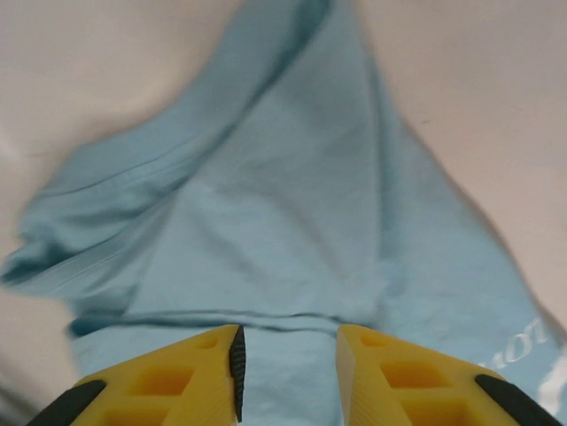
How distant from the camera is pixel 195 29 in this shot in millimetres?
166

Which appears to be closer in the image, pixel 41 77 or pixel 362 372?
pixel 362 372

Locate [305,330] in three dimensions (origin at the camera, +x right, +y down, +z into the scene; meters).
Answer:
(0.012, 0.068, 0.201)

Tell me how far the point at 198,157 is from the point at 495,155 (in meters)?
0.162

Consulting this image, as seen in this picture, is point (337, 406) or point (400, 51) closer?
point (400, 51)

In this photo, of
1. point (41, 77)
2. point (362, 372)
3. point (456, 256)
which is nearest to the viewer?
point (362, 372)

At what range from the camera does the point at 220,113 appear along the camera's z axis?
0.572 feet

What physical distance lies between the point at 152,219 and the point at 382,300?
136 millimetres

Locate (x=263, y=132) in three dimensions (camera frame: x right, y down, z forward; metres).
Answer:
(-0.010, -0.041, 0.178)

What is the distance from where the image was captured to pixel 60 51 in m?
0.161

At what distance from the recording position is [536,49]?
0.600ft

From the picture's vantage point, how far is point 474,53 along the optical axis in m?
0.180

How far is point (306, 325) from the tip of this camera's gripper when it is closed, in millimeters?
111

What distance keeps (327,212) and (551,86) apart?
0.140 metres

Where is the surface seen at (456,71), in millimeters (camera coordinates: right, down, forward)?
(91, -74, 181)

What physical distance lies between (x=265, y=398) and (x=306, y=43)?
20.0 centimetres

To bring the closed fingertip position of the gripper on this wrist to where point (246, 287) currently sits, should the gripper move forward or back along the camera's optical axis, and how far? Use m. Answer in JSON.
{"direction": "forward", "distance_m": 0.099}

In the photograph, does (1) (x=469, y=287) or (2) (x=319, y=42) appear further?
(1) (x=469, y=287)

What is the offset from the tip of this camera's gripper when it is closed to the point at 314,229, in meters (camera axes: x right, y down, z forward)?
(0.015, -0.026, 0.097)

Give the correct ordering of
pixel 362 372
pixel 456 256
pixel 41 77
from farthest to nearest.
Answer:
pixel 456 256 → pixel 41 77 → pixel 362 372

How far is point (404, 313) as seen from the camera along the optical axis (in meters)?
0.206

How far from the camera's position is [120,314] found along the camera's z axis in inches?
7.40

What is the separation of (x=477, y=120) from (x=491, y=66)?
0.092 feet

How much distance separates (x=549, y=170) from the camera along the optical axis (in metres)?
0.196

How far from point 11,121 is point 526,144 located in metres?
0.267

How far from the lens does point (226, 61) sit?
0.170 metres

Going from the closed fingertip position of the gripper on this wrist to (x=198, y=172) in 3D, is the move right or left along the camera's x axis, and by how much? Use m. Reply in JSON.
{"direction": "left", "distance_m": 0.046}
